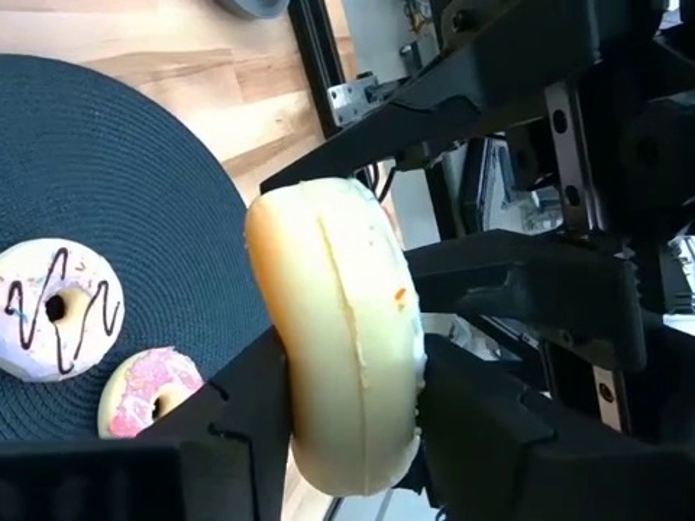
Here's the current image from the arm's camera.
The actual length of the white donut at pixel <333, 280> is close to seven centimetres.
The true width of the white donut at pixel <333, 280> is three centimetres.
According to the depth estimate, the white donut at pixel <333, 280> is nine centimetres from the camera.
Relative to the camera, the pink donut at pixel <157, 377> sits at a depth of thirty-two centimetres.
